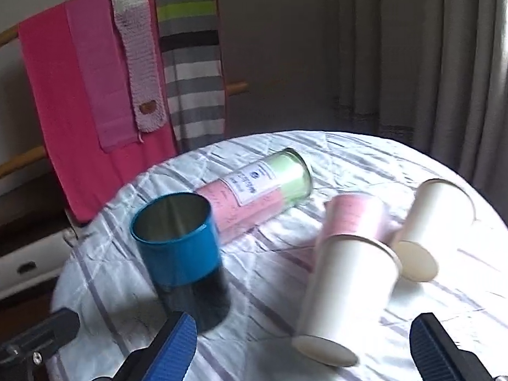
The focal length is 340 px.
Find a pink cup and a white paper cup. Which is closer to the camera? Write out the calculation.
Pink cup: pixel (361, 214), depth ≈ 30.6 cm
White paper cup: pixel (355, 276), depth ≈ 24.2 cm
Compare the depths: 24.2 < 30.6
Answer: white paper cup
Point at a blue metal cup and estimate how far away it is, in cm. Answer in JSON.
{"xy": [174, 224], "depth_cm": 25.2}
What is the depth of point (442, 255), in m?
0.277
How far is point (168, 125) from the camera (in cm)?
106.3
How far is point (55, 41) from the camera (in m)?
0.741
